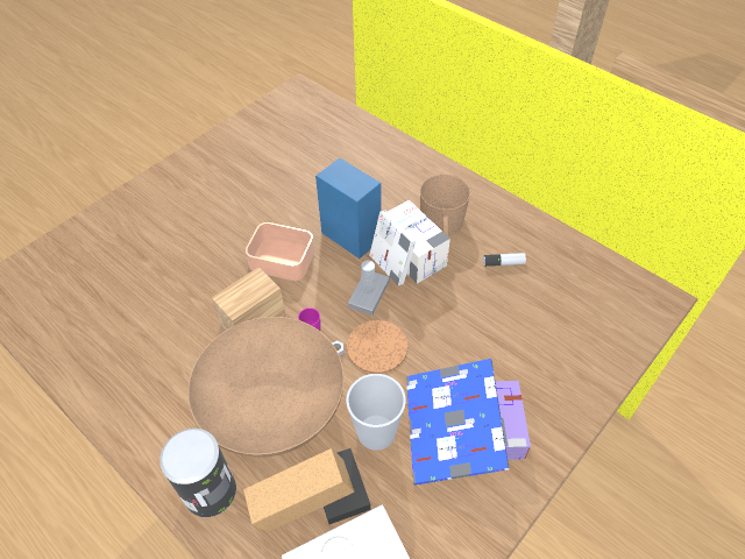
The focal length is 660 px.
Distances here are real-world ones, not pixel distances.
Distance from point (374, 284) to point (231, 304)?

roughly 217mm

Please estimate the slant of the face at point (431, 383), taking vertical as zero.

roughly 69 degrees

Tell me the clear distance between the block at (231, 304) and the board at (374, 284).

roughly 96mm

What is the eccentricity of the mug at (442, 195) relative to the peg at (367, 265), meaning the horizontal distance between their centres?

roughly 197mm

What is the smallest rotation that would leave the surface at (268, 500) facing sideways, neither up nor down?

roughly 74 degrees

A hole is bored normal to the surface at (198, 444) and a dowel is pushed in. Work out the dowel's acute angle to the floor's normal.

roughly 0 degrees

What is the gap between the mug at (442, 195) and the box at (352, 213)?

roughly 73mm

